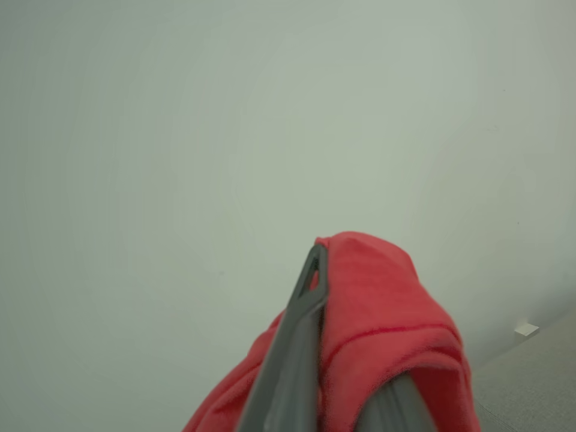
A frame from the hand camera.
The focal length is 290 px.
Input: Estimate, in the real 3D scene, the distance from point column 215, row 80 to point column 23, row 165. Use centimetres. Tell me briefly.
Output: The Euclidean distance from point column 215, row 80 to point column 23, row 165 measures 31.8 centimeters.
Input: Tell me the distance from the viewpoint to point column 537, row 299. Use centimetres. Tell me briefly.
Output: The depth of point column 537, row 299 is 86.7 centimeters.
Input: please estimate depth for point column 177, row 392
Use centimetres. Tell me briefly.
Output: From the viewpoint of this photo, point column 177, row 392 is 56.4 centimeters away.
Input: Tell me how far into the scene point column 215, row 80 sits, measured from the camera. Use centimetres. Tell me briefly.
Output: The range from the camera to point column 215, row 80 is 53.0 centimeters.
